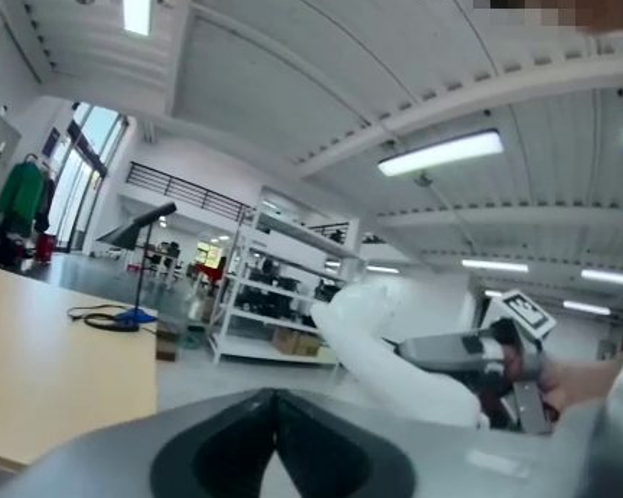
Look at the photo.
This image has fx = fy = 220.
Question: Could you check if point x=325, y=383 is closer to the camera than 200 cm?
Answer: No

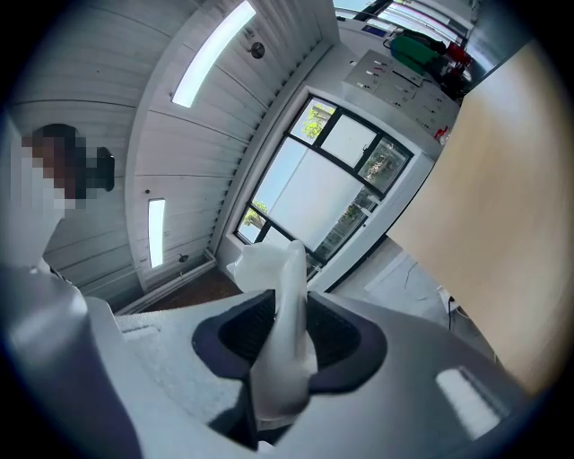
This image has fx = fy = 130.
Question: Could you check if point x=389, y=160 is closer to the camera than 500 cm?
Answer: Yes

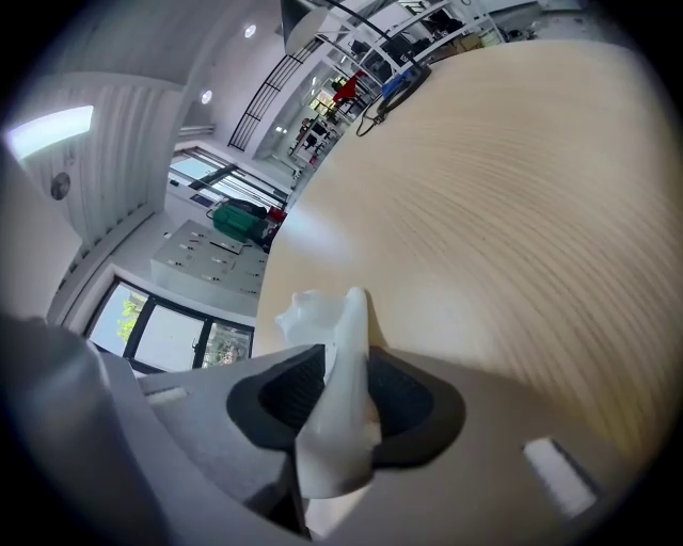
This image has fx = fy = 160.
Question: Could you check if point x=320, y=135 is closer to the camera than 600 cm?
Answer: Yes

